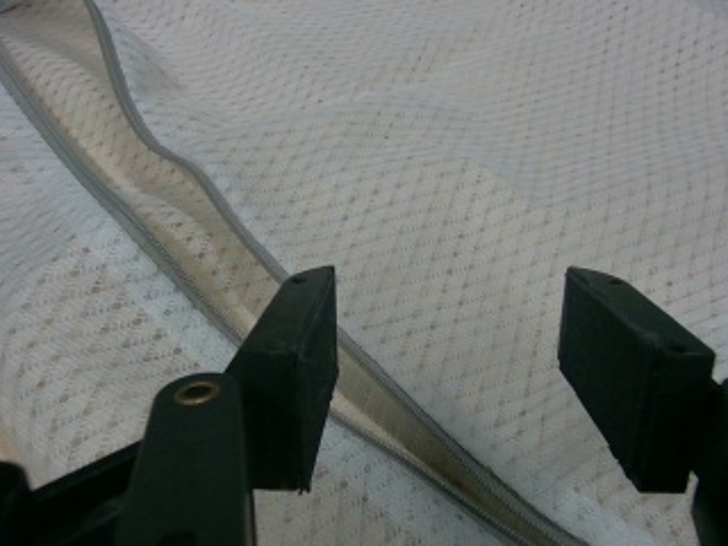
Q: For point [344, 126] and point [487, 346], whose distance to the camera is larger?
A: point [344, 126]
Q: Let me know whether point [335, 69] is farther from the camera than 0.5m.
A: Nope
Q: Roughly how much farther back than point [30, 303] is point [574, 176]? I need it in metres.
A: 0.041
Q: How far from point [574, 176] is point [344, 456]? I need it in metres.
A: 0.127
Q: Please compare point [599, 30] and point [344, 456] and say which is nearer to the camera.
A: point [344, 456]
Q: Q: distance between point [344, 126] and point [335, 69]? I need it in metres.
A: 0.050
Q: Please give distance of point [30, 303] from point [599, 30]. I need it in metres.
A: 0.253
